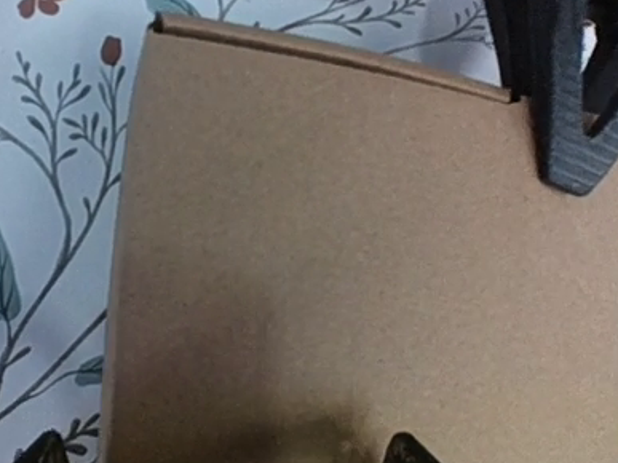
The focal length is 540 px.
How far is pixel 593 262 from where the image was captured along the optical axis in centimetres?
12.8

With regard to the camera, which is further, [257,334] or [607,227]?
[607,227]

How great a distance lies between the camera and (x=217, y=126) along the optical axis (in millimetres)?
98

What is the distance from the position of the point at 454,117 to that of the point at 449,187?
0.02 m

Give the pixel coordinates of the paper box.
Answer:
[358, 321]

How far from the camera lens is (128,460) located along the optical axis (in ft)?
0.28

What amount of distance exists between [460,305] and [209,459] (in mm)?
58

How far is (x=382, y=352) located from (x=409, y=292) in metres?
0.01

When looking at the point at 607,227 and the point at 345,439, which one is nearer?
the point at 345,439

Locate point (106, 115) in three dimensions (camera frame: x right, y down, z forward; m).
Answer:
(-0.056, -0.032, 0.142)

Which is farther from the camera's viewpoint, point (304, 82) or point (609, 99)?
point (609, 99)

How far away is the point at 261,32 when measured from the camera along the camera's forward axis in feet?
0.33

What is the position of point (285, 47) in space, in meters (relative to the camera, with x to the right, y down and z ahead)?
(-0.004, -0.036, 0.103)

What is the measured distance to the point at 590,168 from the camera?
0.407 ft

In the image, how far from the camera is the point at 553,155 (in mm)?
123

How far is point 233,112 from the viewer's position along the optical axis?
99mm

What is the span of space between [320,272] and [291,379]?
0.067ft

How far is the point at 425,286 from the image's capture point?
10.8 cm
